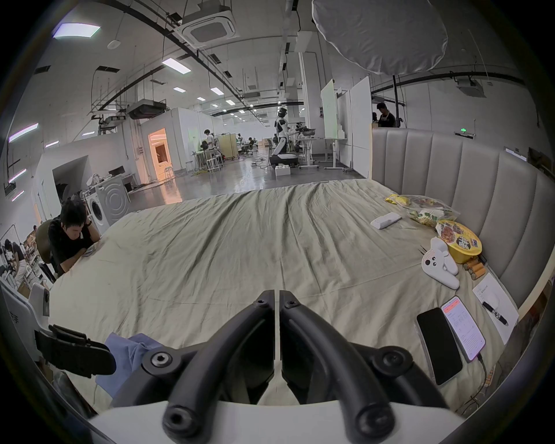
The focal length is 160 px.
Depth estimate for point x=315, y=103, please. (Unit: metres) 4.537
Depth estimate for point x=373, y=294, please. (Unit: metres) 0.286
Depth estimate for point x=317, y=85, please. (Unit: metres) 4.245
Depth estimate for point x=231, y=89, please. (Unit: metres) 5.557
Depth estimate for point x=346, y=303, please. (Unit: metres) 0.282
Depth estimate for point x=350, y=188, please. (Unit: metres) 0.851
